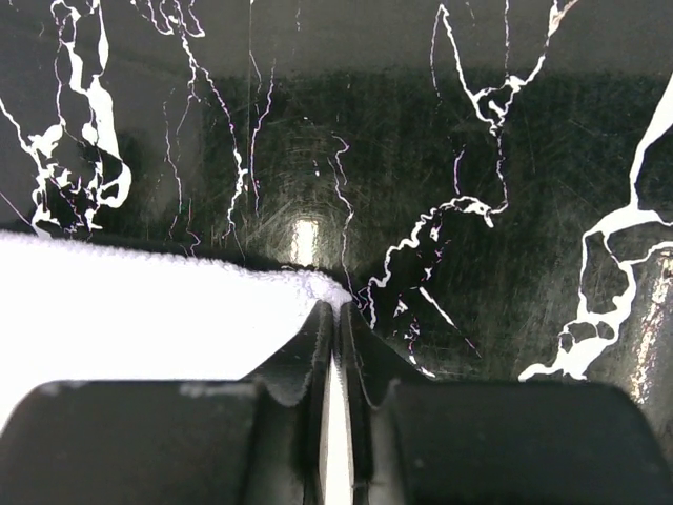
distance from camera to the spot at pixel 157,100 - 15.6 cm.
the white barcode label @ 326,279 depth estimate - Not found.
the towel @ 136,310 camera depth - 17.7 cm.
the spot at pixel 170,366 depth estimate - 17.9 cm.
